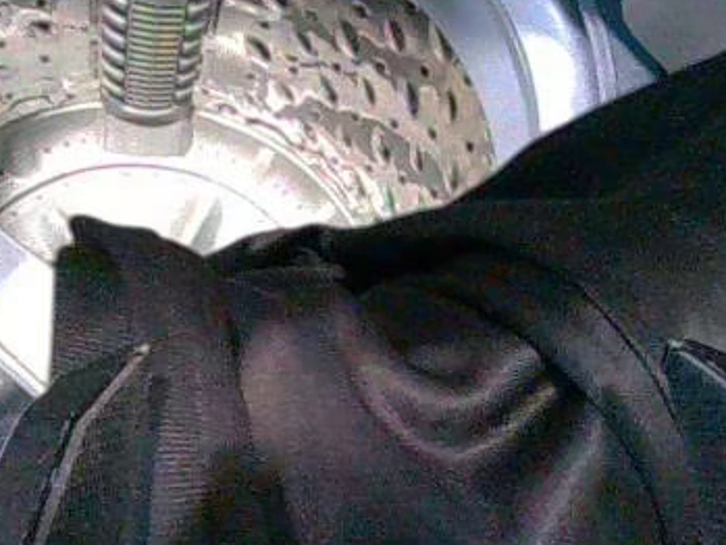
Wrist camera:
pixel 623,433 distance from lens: 13.5 centimetres
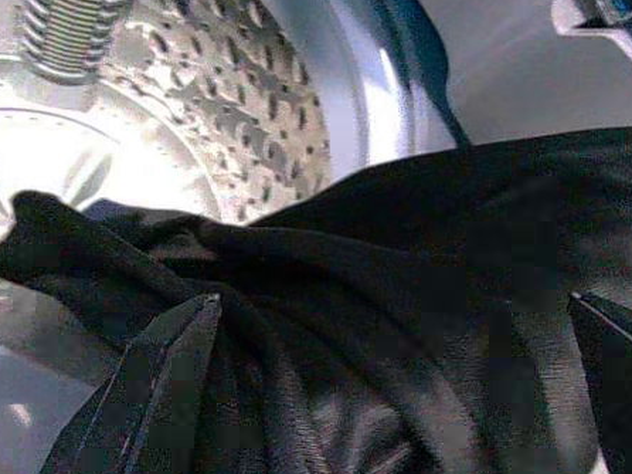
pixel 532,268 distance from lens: 14.1 centimetres
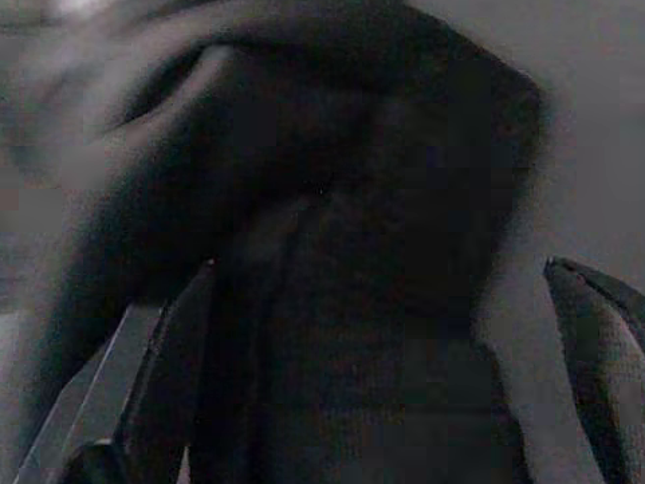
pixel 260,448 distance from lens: 9.5 centimetres
